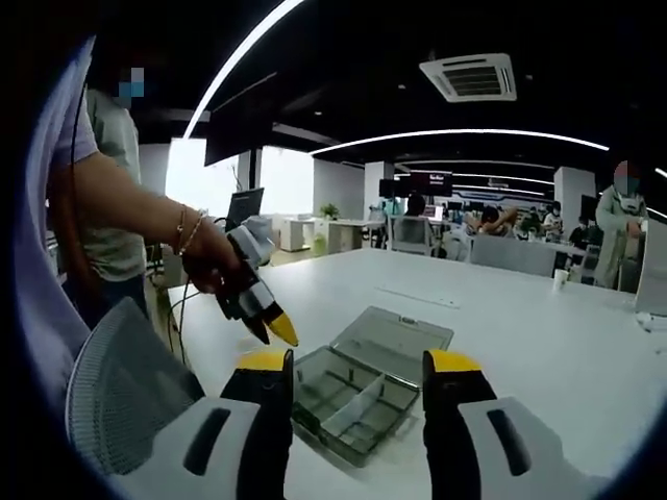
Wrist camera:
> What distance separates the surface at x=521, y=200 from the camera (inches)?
173.8
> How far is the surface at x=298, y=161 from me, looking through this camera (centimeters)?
501.0
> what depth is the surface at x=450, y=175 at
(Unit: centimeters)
261.5
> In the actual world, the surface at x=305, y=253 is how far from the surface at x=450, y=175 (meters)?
3.247
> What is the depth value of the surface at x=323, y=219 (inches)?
176.7
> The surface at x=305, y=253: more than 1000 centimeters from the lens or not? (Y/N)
N
